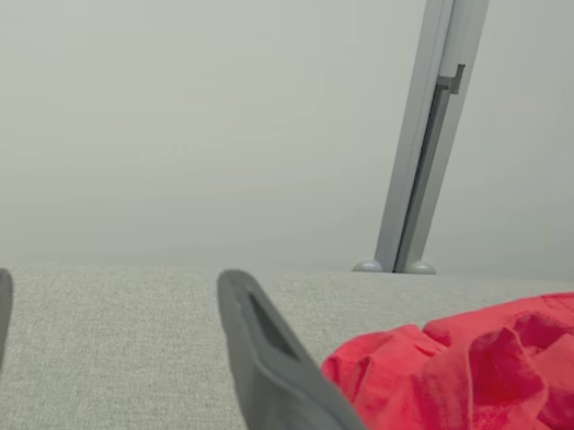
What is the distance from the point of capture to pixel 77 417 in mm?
264

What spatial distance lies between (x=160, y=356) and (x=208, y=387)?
4.2 cm

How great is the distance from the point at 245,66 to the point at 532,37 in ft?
1.072

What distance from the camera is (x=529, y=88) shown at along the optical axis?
743mm

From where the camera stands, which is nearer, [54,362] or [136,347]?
[54,362]

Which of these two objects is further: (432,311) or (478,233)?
(478,233)

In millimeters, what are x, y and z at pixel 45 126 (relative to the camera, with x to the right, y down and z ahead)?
(-311, -121, 662)

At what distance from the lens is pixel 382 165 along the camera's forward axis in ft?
2.461

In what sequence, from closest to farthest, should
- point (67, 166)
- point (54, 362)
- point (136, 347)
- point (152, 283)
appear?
1. point (54, 362)
2. point (136, 347)
3. point (152, 283)
4. point (67, 166)

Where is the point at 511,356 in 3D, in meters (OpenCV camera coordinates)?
(0.084, 0.056, 0.234)

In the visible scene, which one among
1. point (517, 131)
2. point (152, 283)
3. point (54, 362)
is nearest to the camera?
point (54, 362)

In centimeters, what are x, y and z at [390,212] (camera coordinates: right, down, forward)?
(13.2, -0.1, 78.1)

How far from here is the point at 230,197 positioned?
2.416 ft

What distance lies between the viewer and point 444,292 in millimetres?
468

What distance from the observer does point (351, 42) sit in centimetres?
68.6

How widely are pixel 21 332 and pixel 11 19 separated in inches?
17.97

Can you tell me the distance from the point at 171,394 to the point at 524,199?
63.1 cm

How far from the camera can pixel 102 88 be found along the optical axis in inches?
25.85

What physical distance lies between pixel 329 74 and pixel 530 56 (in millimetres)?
229

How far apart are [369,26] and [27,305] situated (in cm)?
51.1

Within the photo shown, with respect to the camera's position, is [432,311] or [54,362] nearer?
[54,362]

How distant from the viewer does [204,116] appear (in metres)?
0.691

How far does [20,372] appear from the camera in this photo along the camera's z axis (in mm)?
287
